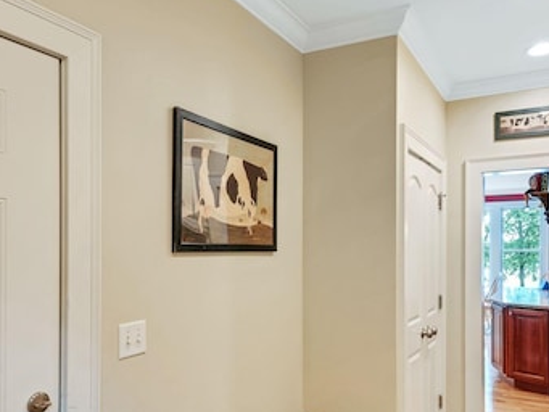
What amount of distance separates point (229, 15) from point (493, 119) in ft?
7.27

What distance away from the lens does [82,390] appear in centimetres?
141

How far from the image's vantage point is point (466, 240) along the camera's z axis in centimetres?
345

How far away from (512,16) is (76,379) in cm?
266

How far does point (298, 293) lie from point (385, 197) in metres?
0.73

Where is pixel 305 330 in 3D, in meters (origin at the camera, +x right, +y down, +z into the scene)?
(0.18, 0.73, 2.65)

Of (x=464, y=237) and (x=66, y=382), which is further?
(x=464, y=237)

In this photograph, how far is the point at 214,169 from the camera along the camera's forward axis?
203 centimetres

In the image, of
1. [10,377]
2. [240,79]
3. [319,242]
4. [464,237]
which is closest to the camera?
[10,377]

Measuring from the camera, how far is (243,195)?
86.7 inches

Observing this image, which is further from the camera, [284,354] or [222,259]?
[284,354]

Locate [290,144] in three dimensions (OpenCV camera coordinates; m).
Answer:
(0.09, -0.33, 2.63)

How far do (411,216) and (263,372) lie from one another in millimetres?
1221

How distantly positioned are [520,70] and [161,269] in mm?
2851

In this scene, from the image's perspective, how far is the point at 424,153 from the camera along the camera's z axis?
2888mm

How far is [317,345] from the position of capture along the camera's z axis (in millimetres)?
2616

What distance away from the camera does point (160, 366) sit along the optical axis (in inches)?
67.2

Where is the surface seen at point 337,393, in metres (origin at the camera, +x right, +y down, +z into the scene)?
(0.36, 1.06, 2.54)

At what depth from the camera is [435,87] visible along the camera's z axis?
10.9ft

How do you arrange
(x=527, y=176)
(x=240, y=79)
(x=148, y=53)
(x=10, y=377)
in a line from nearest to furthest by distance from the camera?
(x=10, y=377)
(x=148, y=53)
(x=240, y=79)
(x=527, y=176)

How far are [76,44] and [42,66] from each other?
13 centimetres

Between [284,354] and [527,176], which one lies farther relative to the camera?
[527,176]

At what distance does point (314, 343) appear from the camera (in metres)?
2.62
